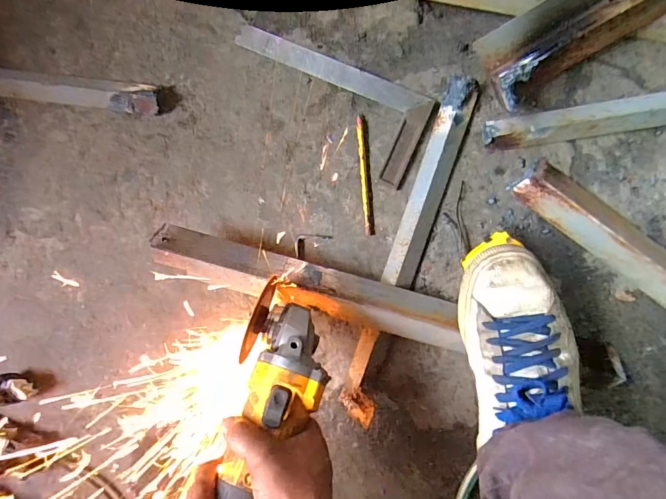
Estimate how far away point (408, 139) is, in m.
0.496
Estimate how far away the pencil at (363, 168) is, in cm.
50.6
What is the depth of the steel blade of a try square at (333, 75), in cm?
50.6
